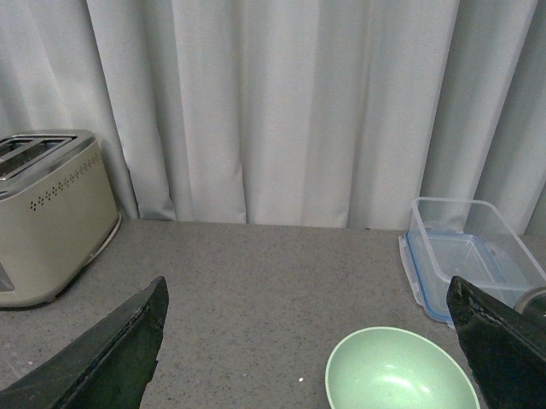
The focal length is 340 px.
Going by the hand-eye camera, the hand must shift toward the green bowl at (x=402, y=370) down.
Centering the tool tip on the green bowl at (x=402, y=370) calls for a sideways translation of 131mm right.
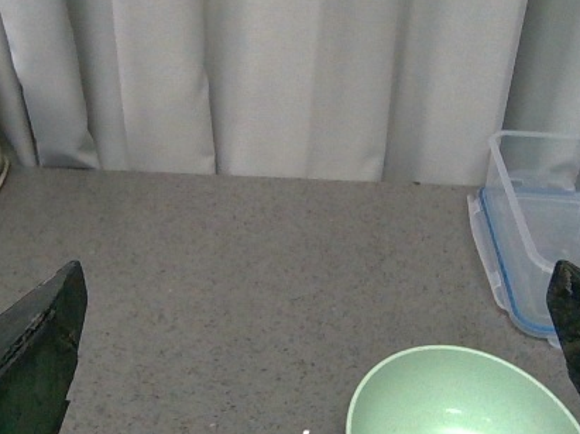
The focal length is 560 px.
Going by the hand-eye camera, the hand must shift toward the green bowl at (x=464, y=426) down.
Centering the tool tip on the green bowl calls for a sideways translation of 126mm right.
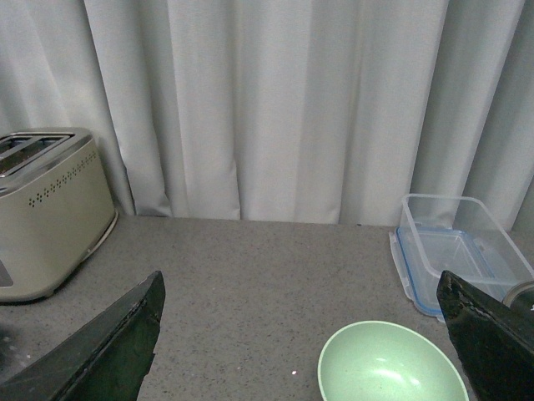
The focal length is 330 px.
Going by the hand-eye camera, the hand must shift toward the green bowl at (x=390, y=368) down.
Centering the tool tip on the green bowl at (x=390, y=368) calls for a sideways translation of 129mm right.
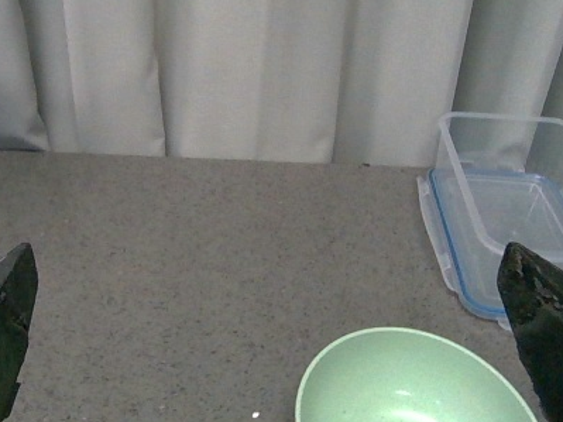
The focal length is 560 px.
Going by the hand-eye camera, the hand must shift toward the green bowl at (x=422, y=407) down.
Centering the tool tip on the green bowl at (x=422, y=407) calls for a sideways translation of 130mm right.
